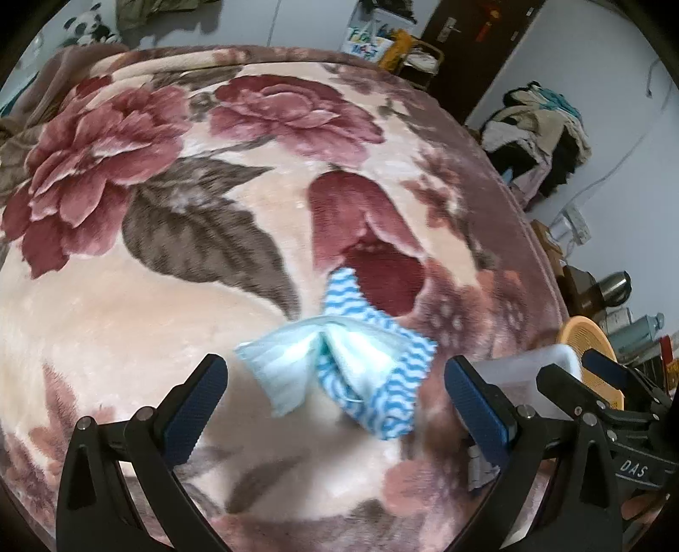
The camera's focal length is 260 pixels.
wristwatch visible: No
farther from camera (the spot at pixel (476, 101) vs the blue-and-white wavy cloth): spot at pixel (476, 101)
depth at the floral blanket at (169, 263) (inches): 10.7
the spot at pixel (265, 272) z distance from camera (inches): 11.5
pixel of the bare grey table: Not in this picture
